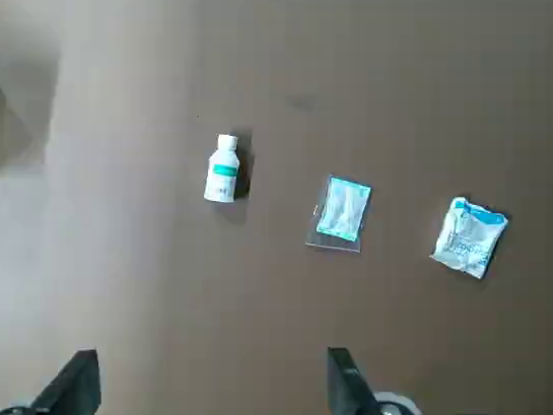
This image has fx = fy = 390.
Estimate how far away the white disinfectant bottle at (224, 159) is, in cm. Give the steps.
True size ≈ 9.8 cm
Opposite edges: (218, 200), (228, 135)
Size in pixels = √((228 − 218)² + (200 − 135)²) = 66 px
Distance from the camera = focal length × true size / size in pixels = 390 × 9.8 / 66 = 57.9 cm
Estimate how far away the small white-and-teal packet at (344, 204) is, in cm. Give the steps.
True size ≈ 8.7 cm
Opposite edges: (336, 235), (351, 182)
Size in pixels = √((351 − 336)² + (235 − 182)²) = 55 px
Distance from the camera = focal length × true size / size in pixels = 390 × 8.7 / 55 = 61.7 cm
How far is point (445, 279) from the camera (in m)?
0.634
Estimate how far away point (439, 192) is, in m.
0.619
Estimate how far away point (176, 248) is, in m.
0.633
